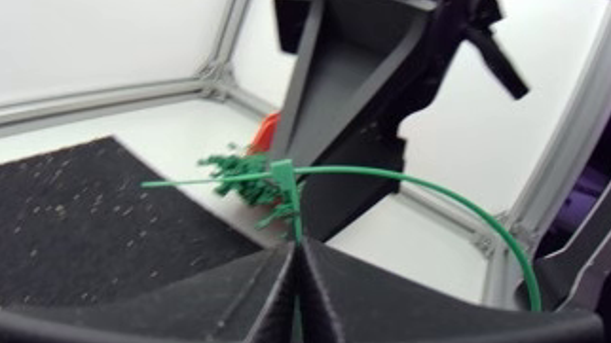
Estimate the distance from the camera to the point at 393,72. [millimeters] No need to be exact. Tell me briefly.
Somewhere near 175mm.
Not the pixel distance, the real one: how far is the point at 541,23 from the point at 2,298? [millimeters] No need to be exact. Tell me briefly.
They're about 858mm apart.
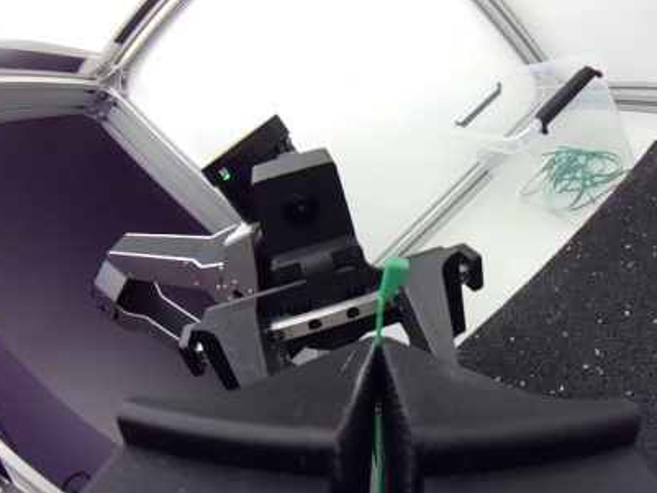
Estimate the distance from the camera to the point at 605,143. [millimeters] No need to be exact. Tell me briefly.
Somewhere near 403mm.
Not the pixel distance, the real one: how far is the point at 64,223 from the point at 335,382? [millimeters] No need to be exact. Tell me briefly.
They're about 1820mm apart.
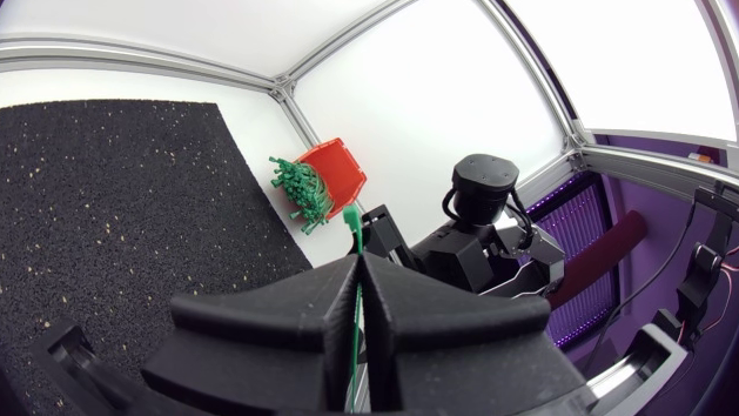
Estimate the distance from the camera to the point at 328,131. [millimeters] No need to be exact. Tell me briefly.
Somewhere near 833mm.
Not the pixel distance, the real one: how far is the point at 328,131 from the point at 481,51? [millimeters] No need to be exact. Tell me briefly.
They're about 564mm apart.
